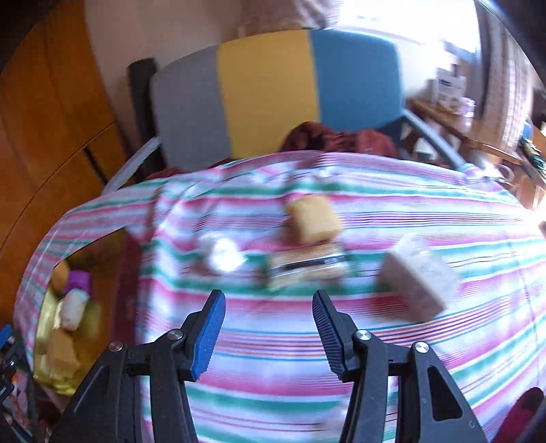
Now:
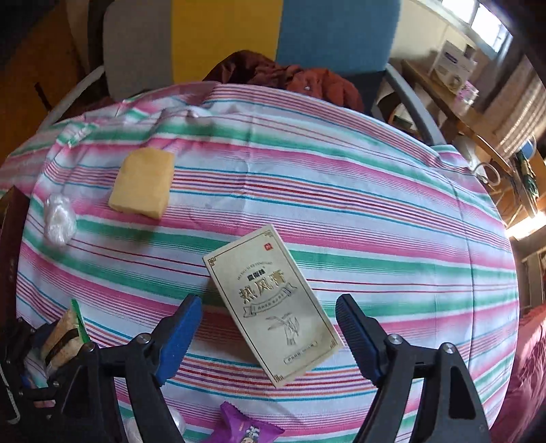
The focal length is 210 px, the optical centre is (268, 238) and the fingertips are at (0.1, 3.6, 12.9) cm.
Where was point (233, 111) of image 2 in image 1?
[341, 172]
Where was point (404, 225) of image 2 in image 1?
[459, 226]
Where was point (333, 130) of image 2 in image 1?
[401, 177]
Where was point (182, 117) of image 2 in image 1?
[309, 177]
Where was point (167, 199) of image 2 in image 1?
[338, 229]
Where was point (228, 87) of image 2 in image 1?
[329, 154]
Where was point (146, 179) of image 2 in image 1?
[319, 217]
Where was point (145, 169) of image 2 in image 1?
[314, 211]
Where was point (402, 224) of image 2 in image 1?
[458, 225]
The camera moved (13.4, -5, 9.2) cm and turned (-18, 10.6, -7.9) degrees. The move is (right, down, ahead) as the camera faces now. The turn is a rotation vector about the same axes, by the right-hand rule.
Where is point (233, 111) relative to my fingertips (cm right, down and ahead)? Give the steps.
Match in image 1: (341, 172)
Lens distortion: too large to triangulate
Depth by eye ≈ 22.0 cm
Right of the camera ≈ -4.3 cm
Down from the camera ≈ -15.4 cm
Offset = (right, down, depth) - fingertips = (-4.3, -15.4, 22.0) - (0.1, 3.6, 12.9) = (-4.4, -19.0, 9.1) cm
Is that point where the fingertips would close? no
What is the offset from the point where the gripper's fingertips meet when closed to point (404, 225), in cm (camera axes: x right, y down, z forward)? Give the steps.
Match in image 1: (459, 226)
Lens distortion: too large to triangulate
Depth by eye ≈ 20.5 cm
Right of the camera ≈ 15.8 cm
Down from the camera ≈ -1.5 cm
Offset = (right, down, depth) - fingertips = (15.8, -1.5, 20.5) - (0.1, 3.6, 12.9) = (15.7, -5.1, 7.6) cm
Is that point where the fingertips would close? no
